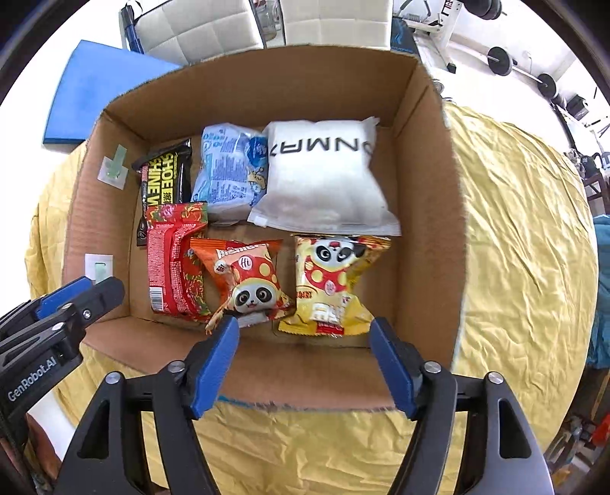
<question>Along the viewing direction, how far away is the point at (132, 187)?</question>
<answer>about 23.6 centimeters</answer>
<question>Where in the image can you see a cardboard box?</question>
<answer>(427, 190)</answer>
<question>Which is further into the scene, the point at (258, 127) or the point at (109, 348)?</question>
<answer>the point at (258, 127)</answer>
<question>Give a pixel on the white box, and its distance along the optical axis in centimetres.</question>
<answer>not in frame</answer>
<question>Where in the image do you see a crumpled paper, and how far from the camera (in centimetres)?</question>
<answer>not in view</answer>
